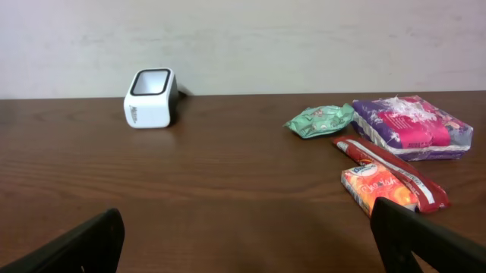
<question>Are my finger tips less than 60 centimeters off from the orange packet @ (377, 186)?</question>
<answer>yes</answer>
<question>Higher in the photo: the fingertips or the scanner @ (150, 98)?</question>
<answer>The scanner @ (150, 98) is higher in the photo.</answer>
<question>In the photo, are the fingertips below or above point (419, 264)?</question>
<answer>The fingertips appear above point (419, 264) in the photo.</answer>
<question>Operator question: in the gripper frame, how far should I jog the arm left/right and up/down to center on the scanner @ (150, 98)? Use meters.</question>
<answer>To line the gripper up with the scanner @ (150, 98) in its own frame, it should move 0.169 meters to the left and 0.055 meters down.</answer>
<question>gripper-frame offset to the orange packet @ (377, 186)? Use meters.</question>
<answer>The hand-frame displacement from the fingertips to the orange packet @ (377, 186) is 0.161 meters to the right, 0.105 meters down and 0.168 meters forward.</answer>
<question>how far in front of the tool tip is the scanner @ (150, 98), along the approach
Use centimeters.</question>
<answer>37.0 centimeters or so.</answer>
